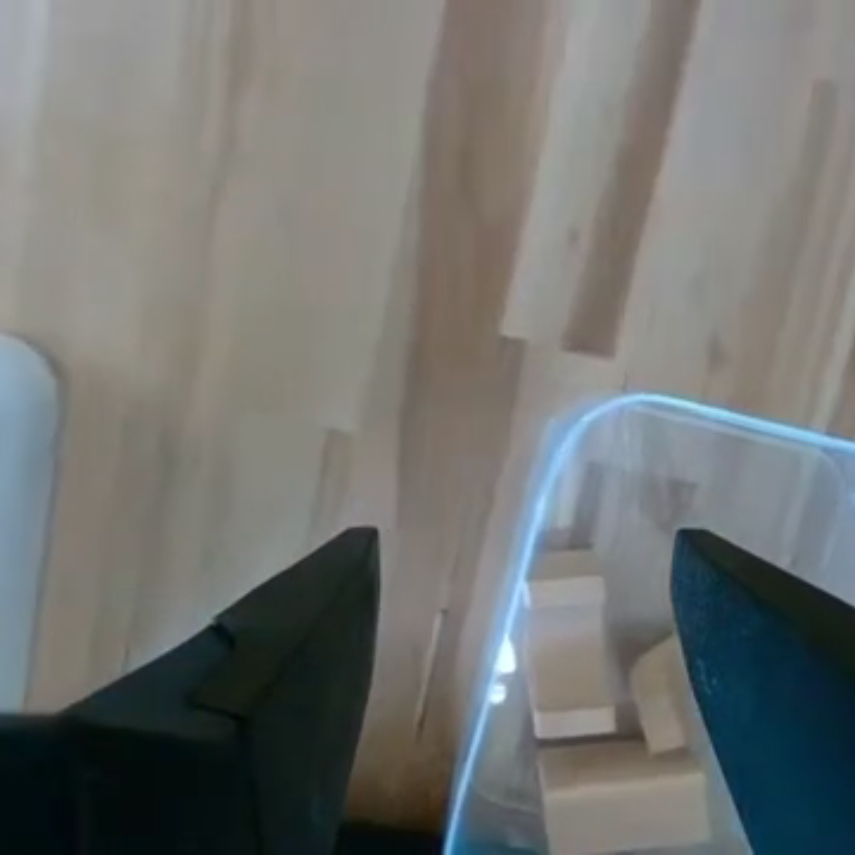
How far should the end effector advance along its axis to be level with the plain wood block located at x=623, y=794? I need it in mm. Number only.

127

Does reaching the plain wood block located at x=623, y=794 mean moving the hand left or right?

right

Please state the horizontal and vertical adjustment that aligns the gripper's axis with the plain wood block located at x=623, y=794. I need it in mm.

47 to the right / 168 down

